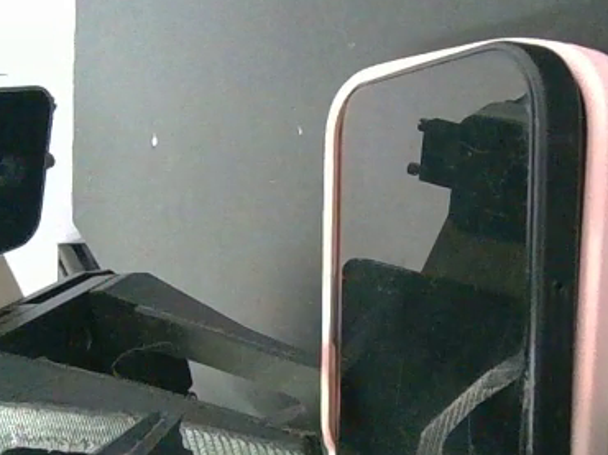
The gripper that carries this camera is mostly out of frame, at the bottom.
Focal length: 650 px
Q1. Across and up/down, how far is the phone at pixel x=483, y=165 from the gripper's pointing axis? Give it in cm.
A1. right: 1.1 centimeters / up: 3.8 centimeters

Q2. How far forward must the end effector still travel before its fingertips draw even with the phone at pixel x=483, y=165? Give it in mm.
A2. 16 millimeters

